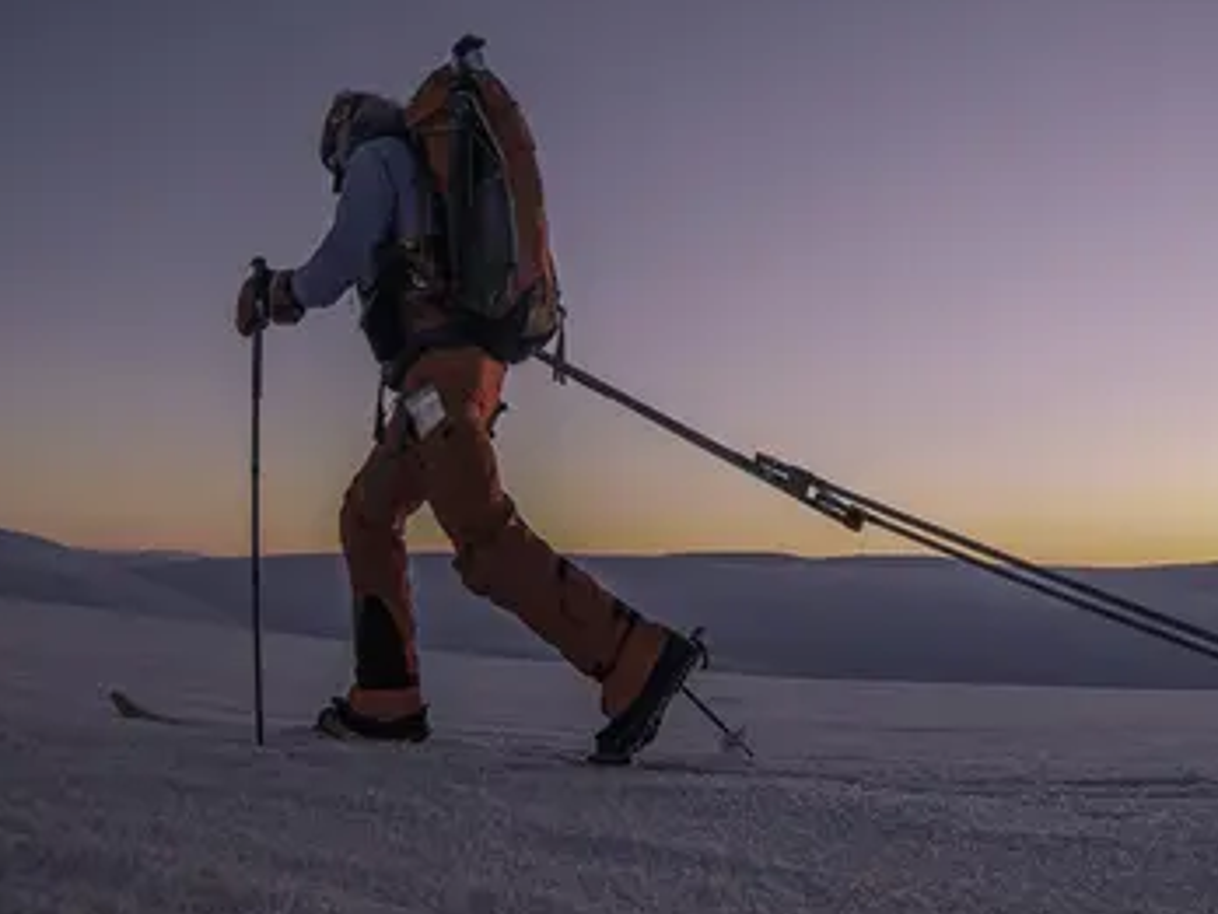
- I'm curious how long the skier seen at (449, 393) is.
- 161 cm
- The backpack seen at (484, 211): how long?
- 75 cm
- is the ski pole seen at (257, 499) thinner than 6 cm across
Write 1 for yes and 0 for no.
- 1
- How wide is the backpack seen at (484, 211), so I know how far to open the claw?
- 29 cm
- What would you say the width of the brown snow pants seen at (481, 541) is?
- 44 cm
- i need the depth for the ski pole seen at (257, 499)
- 392 cm
